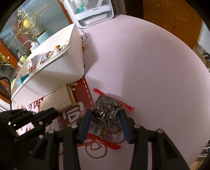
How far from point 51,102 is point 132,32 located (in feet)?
1.10

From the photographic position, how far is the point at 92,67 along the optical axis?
0.18 meters

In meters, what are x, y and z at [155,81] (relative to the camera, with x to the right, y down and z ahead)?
(0.096, -0.017, 0.132)

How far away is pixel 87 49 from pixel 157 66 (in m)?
0.21

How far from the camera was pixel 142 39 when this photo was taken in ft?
0.65

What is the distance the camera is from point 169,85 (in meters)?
0.12

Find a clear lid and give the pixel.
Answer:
(90, 11)

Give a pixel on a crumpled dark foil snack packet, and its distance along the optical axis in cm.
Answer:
(105,111), 10.9 cm

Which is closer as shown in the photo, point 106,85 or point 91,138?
point 91,138

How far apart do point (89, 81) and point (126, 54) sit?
4.24 inches

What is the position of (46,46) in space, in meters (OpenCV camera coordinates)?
(-0.254, -0.191, 0.238)

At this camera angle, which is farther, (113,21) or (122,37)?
(113,21)

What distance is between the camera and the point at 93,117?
127 millimetres

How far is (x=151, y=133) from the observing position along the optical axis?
0.07 metres

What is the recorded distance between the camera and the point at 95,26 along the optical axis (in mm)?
329

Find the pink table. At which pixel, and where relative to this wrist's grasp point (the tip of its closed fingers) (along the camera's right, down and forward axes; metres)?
[144, 65], offset (0.084, -0.089, 0.024)

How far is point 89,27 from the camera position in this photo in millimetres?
345

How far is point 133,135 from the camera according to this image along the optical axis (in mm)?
67

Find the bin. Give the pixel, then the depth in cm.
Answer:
(59, 75), 13.5 cm

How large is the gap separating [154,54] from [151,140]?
0.19 meters
